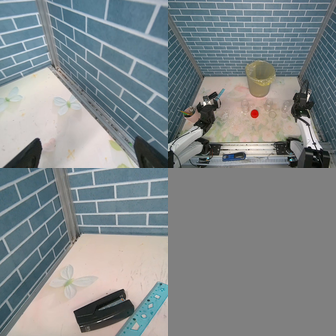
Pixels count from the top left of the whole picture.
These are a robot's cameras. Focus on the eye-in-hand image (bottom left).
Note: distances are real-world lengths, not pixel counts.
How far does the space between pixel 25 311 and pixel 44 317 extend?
0.154 feet

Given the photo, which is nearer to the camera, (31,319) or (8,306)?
(31,319)

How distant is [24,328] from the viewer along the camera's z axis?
0.310 meters

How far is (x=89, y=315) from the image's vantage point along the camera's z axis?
28.4cm

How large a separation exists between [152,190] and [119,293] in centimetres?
27.9

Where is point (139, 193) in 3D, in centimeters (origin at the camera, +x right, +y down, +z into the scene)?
(14.5, -14.2, 46.5)

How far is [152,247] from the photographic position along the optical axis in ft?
1.507

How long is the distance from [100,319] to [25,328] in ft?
0.485

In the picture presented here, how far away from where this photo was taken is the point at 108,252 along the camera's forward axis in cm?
47.5

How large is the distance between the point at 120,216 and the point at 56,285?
273 millimetres

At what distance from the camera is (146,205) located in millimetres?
474

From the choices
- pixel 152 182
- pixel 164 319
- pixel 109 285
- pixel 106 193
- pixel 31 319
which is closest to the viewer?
pixel 164 319

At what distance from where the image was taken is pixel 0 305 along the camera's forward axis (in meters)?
0.380

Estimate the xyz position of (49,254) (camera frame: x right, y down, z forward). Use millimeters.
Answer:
(-116, 10, 547)

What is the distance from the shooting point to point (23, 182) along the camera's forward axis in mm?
429

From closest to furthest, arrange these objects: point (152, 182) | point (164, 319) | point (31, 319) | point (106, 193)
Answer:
point (164, 319) < point (31, 319) < point (152, 182) < point (106, 193)

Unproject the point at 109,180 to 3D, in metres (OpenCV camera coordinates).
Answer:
(0.066, -0.177, 0.469)

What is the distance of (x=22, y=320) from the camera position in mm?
323

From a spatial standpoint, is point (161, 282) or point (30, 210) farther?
point (30, 210)

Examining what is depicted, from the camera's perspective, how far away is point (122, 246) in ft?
1.607

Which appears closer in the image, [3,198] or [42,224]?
[3,198]

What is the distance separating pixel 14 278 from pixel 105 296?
0.241m

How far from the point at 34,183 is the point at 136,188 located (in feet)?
0.908
